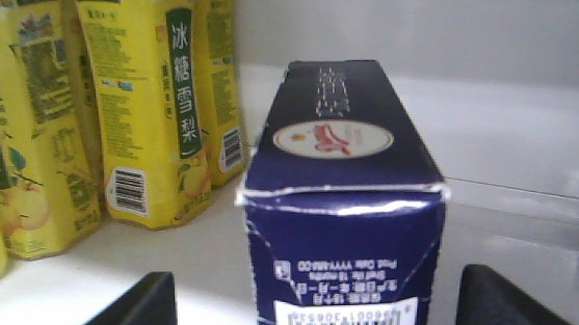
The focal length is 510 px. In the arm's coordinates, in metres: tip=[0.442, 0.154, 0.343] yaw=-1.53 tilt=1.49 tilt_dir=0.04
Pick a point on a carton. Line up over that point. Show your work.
Carton: pixel (341, 288)
Going straight down, the gripper lands at: (318, 306)
Offset right in the image ≈ 0.005 m
Offset up in the image ≈ -0.009 m (as if seen from straight overhead; perspective puts the point's pixel above the landing spot)
Image right, in the arm's axes = (cos(yaw), sin(yaw)) = (cos(-1.53), sin(-1.53)) = (0.041, -0.999)
Image up, in the arm's axes = (-sin(yaw), cos(yaw)) = (0.999, 0.041)
Move = offset right × image right + offset up × image up = 0.005 × (0.041, -0.999) + (-0.009) × (0.999, 0.041) = (-0.009, -0.005) m
New position = tip + move = (0.442, 0.154) + (-0.009, -0.005) = (0.433, 0.149) m
Distance to move = √((-0.009)² + (-0.005)²) = 0.010 m
Lined up before the move (within 0.02 m)? 0.010 < 0.02, so yes
